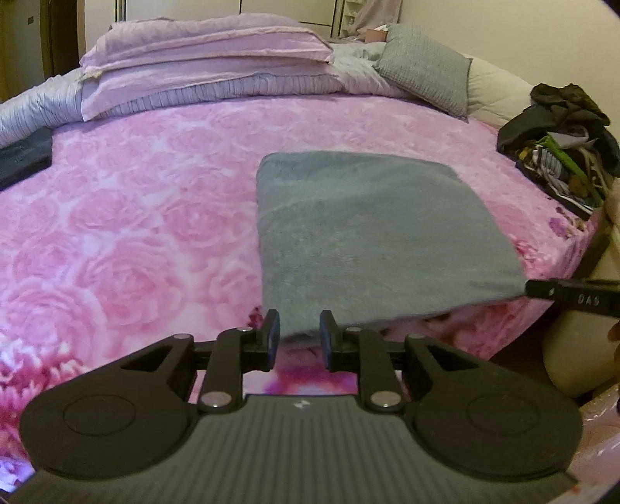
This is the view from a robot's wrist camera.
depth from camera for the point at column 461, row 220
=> Approx. 0.304 m
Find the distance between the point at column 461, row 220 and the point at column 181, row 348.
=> Approx. 0.322 m
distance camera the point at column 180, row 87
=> Approx. 0.645 m
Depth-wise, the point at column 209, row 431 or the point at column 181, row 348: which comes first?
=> The point at column 209, row 431
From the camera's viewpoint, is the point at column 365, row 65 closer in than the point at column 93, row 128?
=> No
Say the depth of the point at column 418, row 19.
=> Approx. 1.262 m
